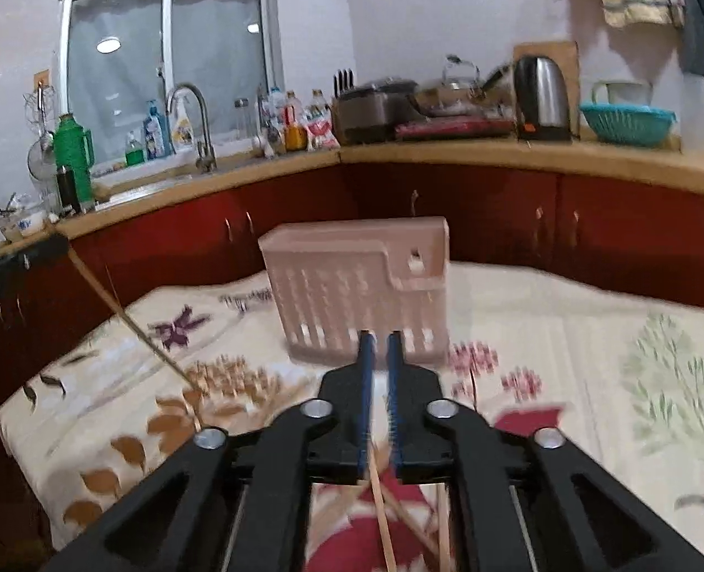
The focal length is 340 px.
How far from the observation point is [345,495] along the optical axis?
0.23 metres

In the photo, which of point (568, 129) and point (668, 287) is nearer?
point (668, 287)

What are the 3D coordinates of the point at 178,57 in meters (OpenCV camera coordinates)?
(-0.862, -1.054, 1.208)

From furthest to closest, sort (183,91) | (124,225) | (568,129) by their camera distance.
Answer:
1. (183,91)
2. (124,225)
3. (568,129)

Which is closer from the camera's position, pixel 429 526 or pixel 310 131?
pixel 429 526

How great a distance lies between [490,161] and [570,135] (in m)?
0.27

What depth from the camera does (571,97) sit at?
2.642 ft

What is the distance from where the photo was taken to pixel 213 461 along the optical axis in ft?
0.20

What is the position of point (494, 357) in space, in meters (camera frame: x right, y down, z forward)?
(0.156, 0.082, 0.352)

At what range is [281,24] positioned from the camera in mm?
1295

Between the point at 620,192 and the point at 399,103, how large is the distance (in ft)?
2.79

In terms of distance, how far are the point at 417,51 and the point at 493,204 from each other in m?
1.05

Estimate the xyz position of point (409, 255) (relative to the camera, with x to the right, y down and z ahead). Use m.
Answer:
(0.061, -0.032, 0.357)

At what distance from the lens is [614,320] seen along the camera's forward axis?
1.151 feet

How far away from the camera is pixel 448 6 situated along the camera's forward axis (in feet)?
3.39

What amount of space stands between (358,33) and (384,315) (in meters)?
1.81

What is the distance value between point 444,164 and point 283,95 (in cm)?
94.7

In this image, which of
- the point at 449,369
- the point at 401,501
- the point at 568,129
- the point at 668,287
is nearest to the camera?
the point at 401,501

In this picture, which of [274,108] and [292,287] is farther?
[274,108]

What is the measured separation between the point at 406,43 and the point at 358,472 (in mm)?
1704

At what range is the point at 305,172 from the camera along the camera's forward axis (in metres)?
1.03

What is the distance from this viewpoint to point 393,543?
7.41 inches

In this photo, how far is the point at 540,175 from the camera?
0.57 meters
